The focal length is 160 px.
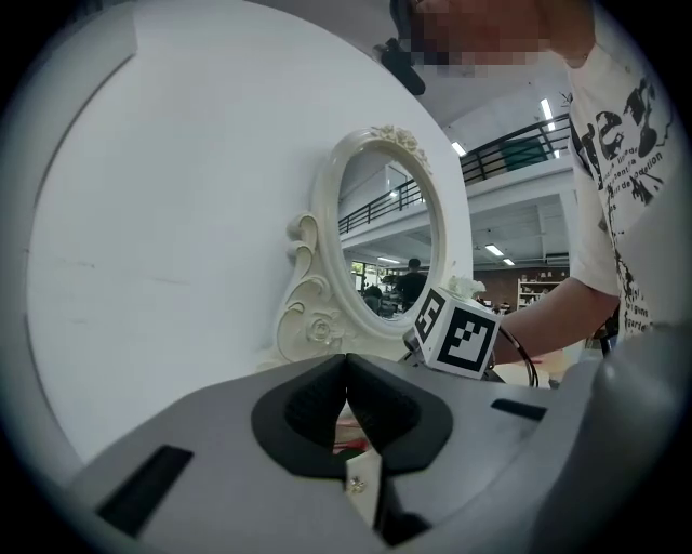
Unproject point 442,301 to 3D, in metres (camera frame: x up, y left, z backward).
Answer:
(-0.028, -0.097, -0.152)

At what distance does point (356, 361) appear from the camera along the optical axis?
0.311ft

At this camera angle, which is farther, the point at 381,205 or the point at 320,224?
the point at 381,205

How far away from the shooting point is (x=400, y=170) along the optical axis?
556 mm

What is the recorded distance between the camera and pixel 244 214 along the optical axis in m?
0.308

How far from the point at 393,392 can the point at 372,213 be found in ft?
1.571

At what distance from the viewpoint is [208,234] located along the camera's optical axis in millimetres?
276

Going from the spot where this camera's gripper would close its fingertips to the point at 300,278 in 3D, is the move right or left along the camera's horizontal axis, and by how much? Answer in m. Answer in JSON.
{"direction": "left", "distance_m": 0.105}

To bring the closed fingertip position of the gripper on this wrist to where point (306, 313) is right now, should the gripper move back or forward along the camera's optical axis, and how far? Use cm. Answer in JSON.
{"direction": "forward", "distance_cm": 21.7}

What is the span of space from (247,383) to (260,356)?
0.960 ft

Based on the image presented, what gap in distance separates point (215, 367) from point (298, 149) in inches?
22.19

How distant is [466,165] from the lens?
2.927 metres

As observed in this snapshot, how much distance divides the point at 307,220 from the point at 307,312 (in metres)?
0.190

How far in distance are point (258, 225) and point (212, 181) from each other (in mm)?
158

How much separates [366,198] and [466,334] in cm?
44.0

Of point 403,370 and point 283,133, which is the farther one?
point 283,133

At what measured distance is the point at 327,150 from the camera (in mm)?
390

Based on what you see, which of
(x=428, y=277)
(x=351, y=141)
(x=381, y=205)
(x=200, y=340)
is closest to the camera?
(x=200, y=340)

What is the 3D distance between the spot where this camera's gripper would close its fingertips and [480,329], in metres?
0.123

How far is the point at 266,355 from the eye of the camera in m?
0.292

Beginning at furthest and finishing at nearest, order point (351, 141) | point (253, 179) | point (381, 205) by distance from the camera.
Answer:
point (381, 205)
point (351, 141)
point (253, 179)

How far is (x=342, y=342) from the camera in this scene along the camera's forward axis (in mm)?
364

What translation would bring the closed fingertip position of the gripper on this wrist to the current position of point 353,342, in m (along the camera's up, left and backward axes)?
(-0.112, -0.005, -0.269)

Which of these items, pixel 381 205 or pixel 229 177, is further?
pixel 381 205

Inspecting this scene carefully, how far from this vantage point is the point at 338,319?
362mm

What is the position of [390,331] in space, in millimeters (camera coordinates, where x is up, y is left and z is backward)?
(-156, -117, -423)

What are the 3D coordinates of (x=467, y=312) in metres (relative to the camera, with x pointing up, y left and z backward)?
(-0.036, -0.115, -0.134)
